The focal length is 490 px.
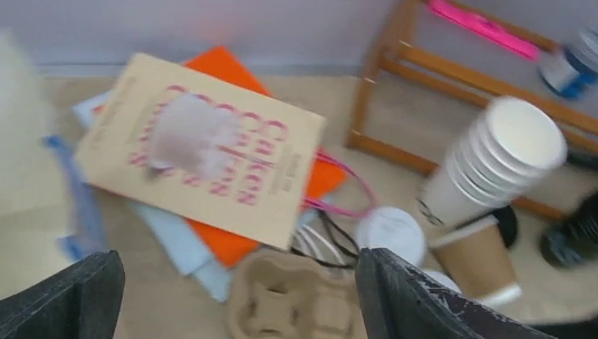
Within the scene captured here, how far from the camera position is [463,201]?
1.948 feet

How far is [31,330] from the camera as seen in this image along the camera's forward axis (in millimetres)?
86

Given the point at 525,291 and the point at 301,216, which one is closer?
the point at 301,216

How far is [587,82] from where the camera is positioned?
0.619 metres

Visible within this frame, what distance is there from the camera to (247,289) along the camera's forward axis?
490mm

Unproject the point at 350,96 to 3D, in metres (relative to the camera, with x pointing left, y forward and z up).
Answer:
(-0.077, 0.752, 0.111)

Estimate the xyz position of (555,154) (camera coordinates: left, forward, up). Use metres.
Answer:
(-0.269, 0.531, 0.016)

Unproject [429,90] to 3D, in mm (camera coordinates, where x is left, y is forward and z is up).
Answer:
(-207, 800, 127)

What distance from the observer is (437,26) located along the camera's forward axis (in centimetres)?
68.6

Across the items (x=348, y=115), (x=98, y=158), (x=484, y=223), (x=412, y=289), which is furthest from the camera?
(x=348, y=115)

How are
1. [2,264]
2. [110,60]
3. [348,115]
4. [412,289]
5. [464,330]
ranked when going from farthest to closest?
[348,115] > [110,60] > [2,264] > [412,289] > [464,330]

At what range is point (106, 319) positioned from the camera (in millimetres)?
129

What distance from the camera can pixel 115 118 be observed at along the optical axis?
0.588 meters

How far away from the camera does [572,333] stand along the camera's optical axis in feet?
1.288

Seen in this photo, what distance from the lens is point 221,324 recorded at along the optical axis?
52.8 cm

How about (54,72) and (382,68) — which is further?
(382,68)

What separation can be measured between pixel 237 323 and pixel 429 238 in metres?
0.309

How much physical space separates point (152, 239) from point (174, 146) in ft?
0.383

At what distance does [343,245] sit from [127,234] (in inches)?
10.34

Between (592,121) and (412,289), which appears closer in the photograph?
(412,289)

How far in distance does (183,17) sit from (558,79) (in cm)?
48.6

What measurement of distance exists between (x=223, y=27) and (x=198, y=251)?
314mm

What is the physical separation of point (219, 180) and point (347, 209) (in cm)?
17.4
